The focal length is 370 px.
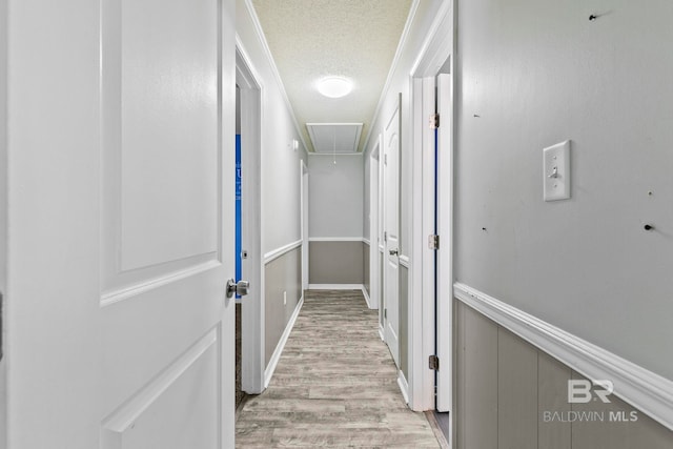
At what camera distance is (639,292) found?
1.88ft

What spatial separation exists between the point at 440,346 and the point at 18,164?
2.11 metres

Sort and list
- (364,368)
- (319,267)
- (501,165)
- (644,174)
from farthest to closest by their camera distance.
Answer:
1. (319,267)
2. (364,368)
3. (501,165)
4. (644,174)

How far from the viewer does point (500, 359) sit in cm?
103

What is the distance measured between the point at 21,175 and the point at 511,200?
99 centimetres

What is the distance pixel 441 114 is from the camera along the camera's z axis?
2117 millimetres

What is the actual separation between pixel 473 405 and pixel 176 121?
1.23 metres

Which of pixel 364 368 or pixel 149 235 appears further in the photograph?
pixel 364 368

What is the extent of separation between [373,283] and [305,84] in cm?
254

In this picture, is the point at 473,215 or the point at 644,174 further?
the point at 473,215

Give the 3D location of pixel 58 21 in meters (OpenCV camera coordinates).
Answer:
(-0.35, -0.26, 0.46)

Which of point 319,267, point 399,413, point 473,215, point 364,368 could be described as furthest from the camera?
point 319,267

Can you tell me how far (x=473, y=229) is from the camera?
1.24 meters

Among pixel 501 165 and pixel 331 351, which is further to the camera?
pixel 331 351

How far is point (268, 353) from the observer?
2656 mm

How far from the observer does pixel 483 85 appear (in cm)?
114

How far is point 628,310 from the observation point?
59 centimetres

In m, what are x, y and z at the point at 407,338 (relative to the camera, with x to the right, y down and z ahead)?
(0.45, 0.72, 2.33)

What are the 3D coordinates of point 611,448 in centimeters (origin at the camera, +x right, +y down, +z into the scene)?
(48, 39, 64)

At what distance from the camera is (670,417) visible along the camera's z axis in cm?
52

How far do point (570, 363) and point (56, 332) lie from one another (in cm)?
87

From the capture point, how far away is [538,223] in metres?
0.85

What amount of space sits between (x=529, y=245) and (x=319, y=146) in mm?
4818
